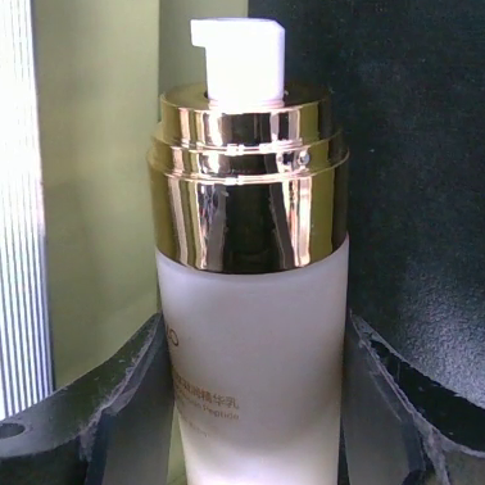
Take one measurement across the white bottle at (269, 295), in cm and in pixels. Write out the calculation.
Real size ≈ 4.0 cm
Opposite edges: (161, 295), (345, 295)
Apparent size = 345 - 161 = 184 px
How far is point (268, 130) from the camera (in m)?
0.100
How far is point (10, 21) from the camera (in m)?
0.093
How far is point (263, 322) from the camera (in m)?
0.113
